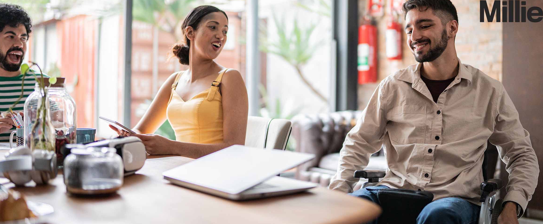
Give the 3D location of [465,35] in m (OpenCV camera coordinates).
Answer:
(1.80, -0.71, 4.27)

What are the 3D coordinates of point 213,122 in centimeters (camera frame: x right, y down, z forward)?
(-25, 5, 204)

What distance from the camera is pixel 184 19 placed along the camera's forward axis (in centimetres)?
229

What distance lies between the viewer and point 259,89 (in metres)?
5.24

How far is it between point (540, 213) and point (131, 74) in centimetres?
343

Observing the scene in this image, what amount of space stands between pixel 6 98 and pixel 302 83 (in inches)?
154

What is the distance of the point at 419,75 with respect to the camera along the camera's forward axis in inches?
81.4

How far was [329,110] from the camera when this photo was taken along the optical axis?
5.34 m

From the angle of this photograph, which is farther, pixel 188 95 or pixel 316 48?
pixel 316 48

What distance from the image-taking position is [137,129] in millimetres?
2238

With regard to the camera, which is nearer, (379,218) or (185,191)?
(185,191)

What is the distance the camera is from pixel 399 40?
15.5 ft

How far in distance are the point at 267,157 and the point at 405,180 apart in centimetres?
113

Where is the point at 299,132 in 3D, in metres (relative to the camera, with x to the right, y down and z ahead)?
(0.27, 0.19, 4.36)

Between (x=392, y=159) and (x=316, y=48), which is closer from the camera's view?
(x=392, y=159)

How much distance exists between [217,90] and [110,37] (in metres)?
2.34

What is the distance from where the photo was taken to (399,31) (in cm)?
474

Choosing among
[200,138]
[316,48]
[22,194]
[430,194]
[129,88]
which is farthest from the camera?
[316,48]

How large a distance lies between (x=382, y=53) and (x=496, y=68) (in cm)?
126

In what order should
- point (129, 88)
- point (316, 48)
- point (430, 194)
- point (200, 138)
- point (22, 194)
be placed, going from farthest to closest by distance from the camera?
point (316, 48), point (129, 88), point (200, 138), point (430, 194), point (22, 194)

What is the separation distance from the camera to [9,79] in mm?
2429

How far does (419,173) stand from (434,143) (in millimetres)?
142

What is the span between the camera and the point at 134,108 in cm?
412
